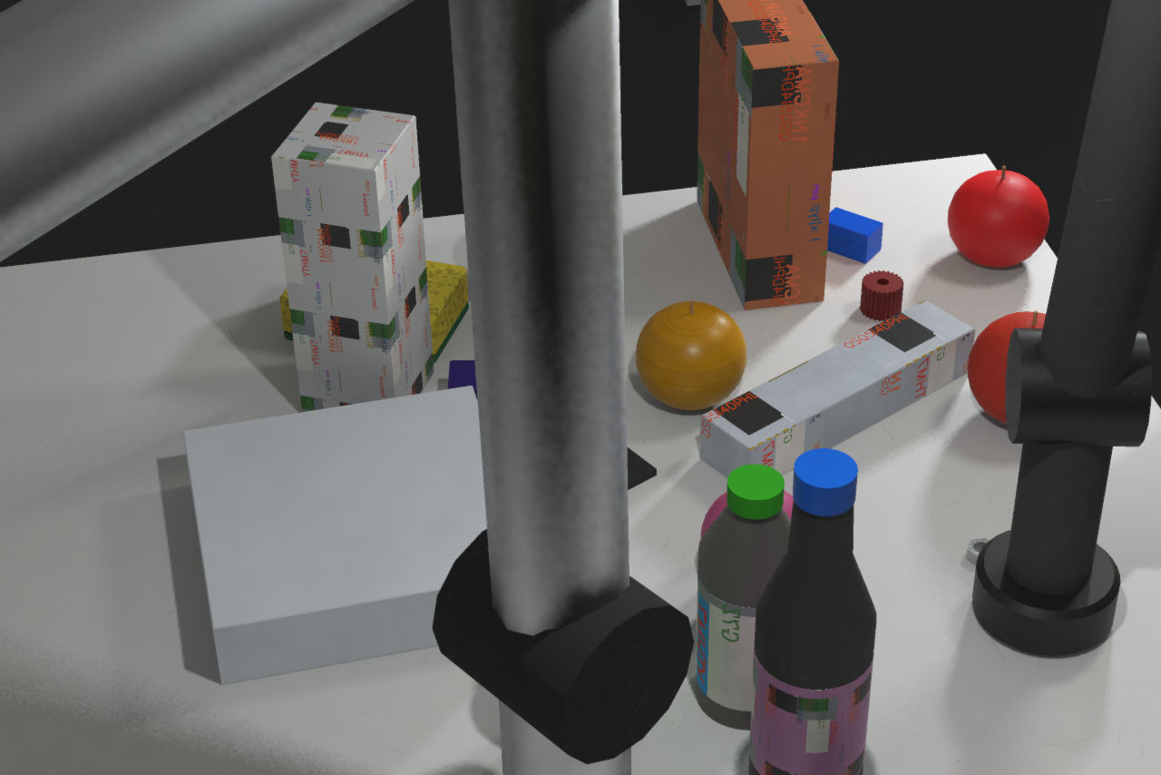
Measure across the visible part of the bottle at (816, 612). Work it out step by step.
True span ≈ 5.9 cm
Edges: (755, 609), (875, 616)
Span in pixels = √((875 - 755)² + (616 - 609)²) = 120 px
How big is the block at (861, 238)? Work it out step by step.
True span ≈ 4.0 cm
Edges: (829, 228), (881, 245)
Span in pixels = √((881 - 829)² + (245 - 228)²) = 55 px
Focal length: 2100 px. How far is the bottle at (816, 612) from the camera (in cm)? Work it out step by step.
Depth = focal length × true span / span in pixels = 2100 × 5.9 / 120 = 103.2 cm
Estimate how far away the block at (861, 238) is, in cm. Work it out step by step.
Depth = focal length × true span / span in pixels = 2100 × 4.0 / 55 = 152.7 cm
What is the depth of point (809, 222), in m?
1.47
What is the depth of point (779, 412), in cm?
134.8
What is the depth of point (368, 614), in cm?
120.5
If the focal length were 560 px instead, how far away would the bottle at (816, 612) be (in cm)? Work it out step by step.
Depth = focal length × true span / span in pixels = 560 × 5.9 / 120 = 27.5 cm
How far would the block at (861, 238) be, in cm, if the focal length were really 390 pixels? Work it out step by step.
Depth = focal length × true span / span in pixels = 390 × 4.0 / 55 = 28.4 cm
